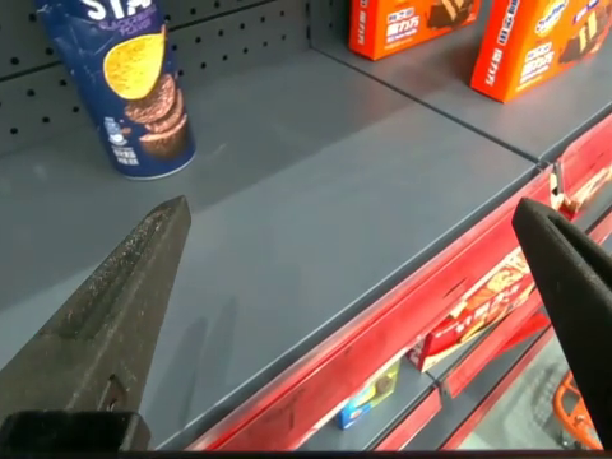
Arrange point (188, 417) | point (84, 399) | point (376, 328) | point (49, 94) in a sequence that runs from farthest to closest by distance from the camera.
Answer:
point (49, 94) > point (376, 328) > point (188, 417) > point (84, 399)

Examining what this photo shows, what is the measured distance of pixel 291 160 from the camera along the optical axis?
0.333 m

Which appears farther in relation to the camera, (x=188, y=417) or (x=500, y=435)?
(x=500, y=435)

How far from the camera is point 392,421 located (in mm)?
565

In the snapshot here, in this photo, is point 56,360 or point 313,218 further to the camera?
point 313,218

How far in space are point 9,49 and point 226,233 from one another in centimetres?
21.9

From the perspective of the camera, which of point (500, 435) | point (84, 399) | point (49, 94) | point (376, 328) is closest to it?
point (84, 399)

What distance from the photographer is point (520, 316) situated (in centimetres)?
71.9

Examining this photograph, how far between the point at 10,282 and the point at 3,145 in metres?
0.145

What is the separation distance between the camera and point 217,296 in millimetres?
247

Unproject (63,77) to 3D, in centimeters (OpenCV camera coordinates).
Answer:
(-19.8, -12.4, 34.6)

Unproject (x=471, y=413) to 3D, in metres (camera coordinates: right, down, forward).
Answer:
(0.381, 0.424, 0.944)

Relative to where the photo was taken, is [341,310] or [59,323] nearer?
[59,323]

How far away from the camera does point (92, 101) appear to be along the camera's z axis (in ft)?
0.942

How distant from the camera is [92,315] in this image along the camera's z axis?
0.277 feet

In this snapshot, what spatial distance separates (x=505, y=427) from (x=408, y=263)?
0.991 metres

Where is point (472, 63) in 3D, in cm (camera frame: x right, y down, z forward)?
(17.7, -17.7, 43.8)

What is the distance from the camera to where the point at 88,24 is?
0.809ft

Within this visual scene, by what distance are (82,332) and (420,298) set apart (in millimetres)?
212

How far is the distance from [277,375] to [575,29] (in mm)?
402

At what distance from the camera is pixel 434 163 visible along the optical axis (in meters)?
0.325

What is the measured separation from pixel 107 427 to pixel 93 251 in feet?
0.771

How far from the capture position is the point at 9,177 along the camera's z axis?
0.328 metres
